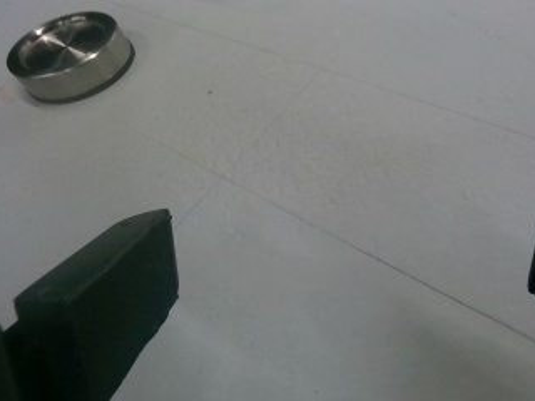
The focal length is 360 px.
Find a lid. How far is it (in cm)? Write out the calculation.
Pixel: (69, 55)
Edge pixels: (20, 82), (122, 31)
Size in the image = sqrt((122 - 20)**2 + (82 - 31)**2) = 114 px
Actual size ~ 6.8 cm
Distance from the camera = focal length * actual size / size in the image = 360 * 6.8 / 114 = 21.5 cm
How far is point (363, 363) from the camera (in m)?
0.130
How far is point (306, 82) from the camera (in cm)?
21.4
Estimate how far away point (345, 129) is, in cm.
19.1
